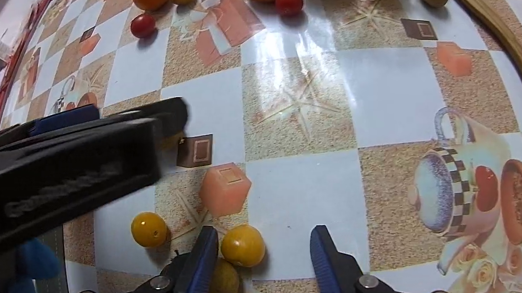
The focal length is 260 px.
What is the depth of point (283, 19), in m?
0.163
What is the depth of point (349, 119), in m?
0.137
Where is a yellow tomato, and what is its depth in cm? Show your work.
Location: (242, 246)
Edge pixels: (238, 265), (249, 225)
Apparent size = sqrt((249 - 238)**2 + (265 - 225)**2) = 41 px
True size ~ 2.0 cm
Distance = focal length * true size / apparent size = 260 * 2.0 / 41 = 12.7 cm
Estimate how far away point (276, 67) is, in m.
0.155
